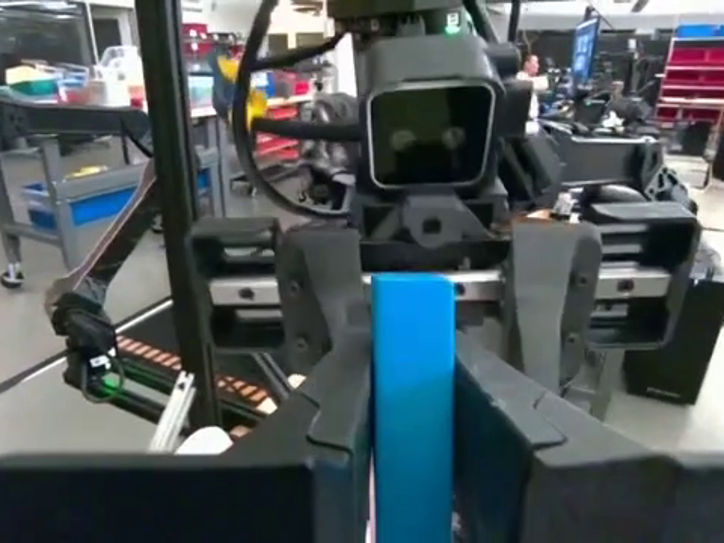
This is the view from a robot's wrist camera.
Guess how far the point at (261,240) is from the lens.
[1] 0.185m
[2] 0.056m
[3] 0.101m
1
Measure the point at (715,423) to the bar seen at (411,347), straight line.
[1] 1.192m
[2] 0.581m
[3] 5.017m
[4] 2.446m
4
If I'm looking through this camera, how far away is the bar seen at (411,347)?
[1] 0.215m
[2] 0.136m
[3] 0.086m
3
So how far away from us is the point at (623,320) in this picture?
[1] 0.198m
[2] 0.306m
1
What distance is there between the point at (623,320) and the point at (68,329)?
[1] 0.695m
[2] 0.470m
1
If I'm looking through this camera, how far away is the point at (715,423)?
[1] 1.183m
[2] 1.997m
2
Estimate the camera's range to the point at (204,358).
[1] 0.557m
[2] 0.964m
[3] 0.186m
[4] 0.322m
1
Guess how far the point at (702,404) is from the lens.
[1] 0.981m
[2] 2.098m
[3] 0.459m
2
